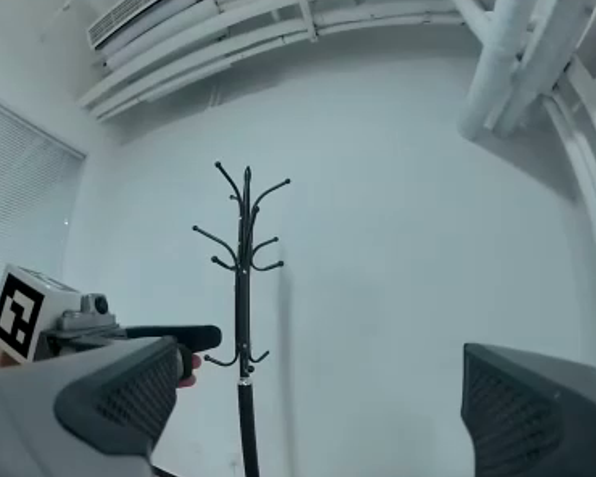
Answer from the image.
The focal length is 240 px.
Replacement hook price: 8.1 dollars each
Q1. What is the depth value of the black coat rack located at column 247, row 352? Reply in plain English.
A1. The black coat rack located at column 247, row 352 is at a depth of 77.4 cm.

Q2. Depth of point column 169, row 152 from the viewer? Reply in plain English.
A2. The camera is separated from point column 169, row 152 by 171.9 cm.

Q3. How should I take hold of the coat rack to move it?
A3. Grip it firmly around the central pole rather than by the thin hooks, and keep it upright so it doesn't tip.

Q4. what is distance of point column 421, row 321 to the camera
Reply in plain English.
A4. Point column 421, row 321 appears at a camera distance of 95.8 cm.

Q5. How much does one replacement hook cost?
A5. One replacement hook costs 8.1 dollars.

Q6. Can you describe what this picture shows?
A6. A wide-angle view past two open gripper jaws shows a dark coat rack with curved hooks against a white wall, with a second hand-held device at the left and white pipes overhead.

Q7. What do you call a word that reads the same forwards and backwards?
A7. It is called a palindrome, and "level" is an example.

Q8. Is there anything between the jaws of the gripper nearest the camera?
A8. No, its jaws are open and nothing is held between them.

